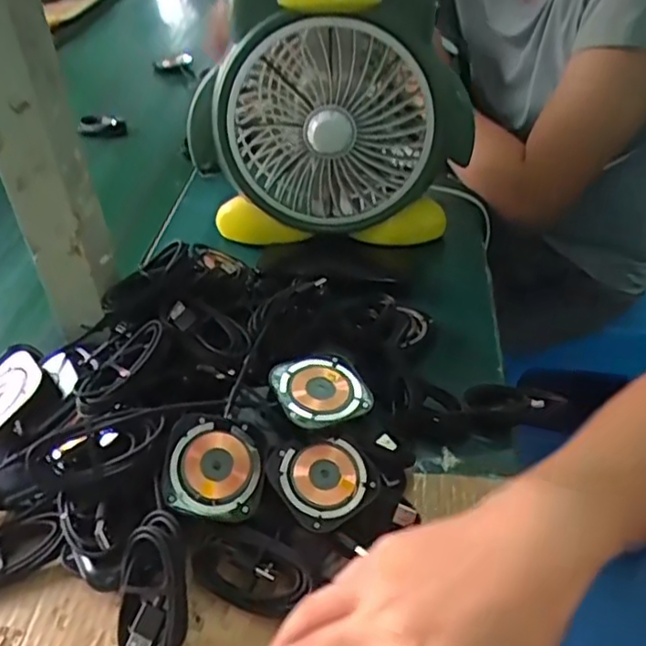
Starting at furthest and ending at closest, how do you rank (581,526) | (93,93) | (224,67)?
1. (93,93)
2. (224,67)
3. (581,526)

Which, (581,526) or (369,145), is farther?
(369,145)

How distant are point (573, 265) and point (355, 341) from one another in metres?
0.50

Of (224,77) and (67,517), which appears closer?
(67,517)

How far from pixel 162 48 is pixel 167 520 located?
1.02 meters

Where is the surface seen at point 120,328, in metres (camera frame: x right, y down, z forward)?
(-0.147, 0.004, 0.477)

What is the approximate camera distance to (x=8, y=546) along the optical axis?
15.84 inches

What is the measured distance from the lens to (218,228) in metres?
0.68

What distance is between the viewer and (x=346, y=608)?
311mm

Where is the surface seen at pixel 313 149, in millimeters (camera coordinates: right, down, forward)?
(-9, -159, 602)

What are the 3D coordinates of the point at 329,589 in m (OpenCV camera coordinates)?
(0.003, 0.133, 0.327)

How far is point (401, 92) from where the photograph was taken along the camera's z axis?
699mm

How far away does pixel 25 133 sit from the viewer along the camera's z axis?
39.6cm

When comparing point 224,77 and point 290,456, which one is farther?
point 224,77

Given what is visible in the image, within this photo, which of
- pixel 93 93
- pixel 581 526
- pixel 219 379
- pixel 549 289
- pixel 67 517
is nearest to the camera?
pixel 581 526

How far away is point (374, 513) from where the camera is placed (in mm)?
415

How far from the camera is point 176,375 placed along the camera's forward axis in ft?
1.47

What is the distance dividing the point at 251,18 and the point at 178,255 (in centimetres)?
22.5

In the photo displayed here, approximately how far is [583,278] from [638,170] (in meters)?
0.17

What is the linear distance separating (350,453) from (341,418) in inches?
0.89

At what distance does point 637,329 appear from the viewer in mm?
955

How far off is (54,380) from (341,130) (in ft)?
1.08

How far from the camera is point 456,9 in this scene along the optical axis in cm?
104.1
